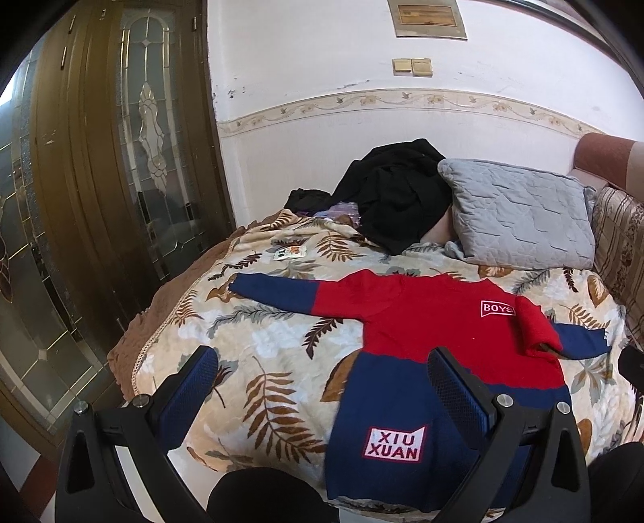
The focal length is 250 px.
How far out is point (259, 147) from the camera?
1167 millimetres

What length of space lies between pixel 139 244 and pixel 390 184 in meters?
1.02

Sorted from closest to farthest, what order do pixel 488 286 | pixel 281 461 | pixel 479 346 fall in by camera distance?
pixel 281 461 → pixel 479 346 → pixel 488 286

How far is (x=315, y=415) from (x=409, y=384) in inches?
5.49

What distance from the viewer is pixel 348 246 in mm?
769

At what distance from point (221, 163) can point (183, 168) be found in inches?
9.72

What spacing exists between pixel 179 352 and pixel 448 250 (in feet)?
2.42

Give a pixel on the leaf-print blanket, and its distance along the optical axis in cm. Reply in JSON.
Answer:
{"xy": [258, 361], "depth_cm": 37.7}

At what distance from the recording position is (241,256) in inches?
30.19

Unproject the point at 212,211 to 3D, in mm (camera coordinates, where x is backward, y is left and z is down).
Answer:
(-1229, 592, -356)

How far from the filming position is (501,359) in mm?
324

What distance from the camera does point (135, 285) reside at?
0.83 metres

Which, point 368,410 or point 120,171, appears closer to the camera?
point 368,410

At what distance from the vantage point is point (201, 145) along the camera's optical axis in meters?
1.05

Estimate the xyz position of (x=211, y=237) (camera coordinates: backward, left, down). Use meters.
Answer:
(-1.261, 0.604, -0.218)

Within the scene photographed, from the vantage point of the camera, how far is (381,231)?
2.504 ft

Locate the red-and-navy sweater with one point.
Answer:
(433,342)

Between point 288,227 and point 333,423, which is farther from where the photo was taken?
point 288,227

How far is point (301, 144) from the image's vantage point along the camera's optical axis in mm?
1087
